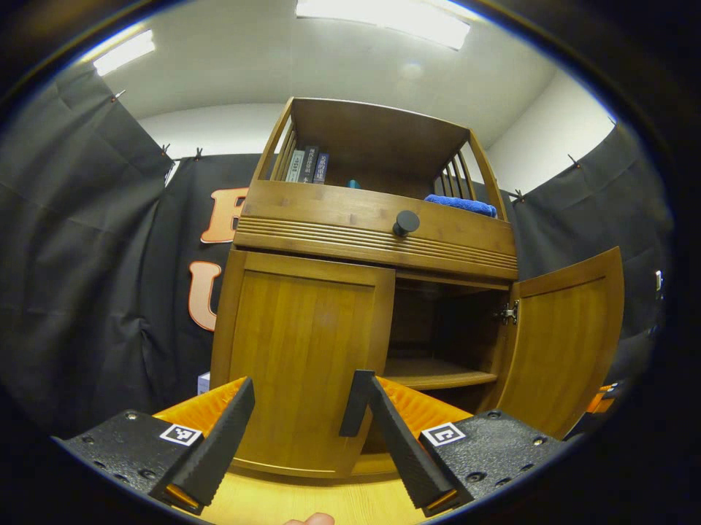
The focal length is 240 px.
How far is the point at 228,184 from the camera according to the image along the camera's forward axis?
3.096ft

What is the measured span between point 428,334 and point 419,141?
74.6 cm

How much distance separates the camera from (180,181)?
36.73 inches

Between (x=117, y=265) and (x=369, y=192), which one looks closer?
(x=369, y=192)

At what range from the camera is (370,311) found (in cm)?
35.7

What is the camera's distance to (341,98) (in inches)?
69.18

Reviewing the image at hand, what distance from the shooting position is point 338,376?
32.2 centimetres

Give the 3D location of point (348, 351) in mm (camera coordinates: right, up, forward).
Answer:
(1, -154, 336)

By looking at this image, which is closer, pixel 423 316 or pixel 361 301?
pixel 361 301

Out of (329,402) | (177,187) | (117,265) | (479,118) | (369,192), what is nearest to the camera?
(329,402)

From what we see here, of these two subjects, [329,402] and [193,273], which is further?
[193,273]

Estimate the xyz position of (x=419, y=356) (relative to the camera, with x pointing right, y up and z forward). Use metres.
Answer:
(0.236, -0.342, 0.687)

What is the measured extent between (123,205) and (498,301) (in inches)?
52.97

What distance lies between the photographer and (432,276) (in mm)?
396

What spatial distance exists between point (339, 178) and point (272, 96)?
1.962m

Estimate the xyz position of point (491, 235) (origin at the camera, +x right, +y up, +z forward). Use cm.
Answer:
(30.2, 6.5, 42.8)

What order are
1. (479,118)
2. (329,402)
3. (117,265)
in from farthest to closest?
(479,118)
(117,265)
(329,402)

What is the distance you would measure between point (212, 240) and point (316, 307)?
2.502 feet

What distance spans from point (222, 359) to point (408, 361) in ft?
1.614

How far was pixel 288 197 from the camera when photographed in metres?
0.394

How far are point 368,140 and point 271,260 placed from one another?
2.152 ft

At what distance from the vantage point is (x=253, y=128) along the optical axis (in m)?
1.708

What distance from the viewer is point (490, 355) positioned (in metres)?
0.415
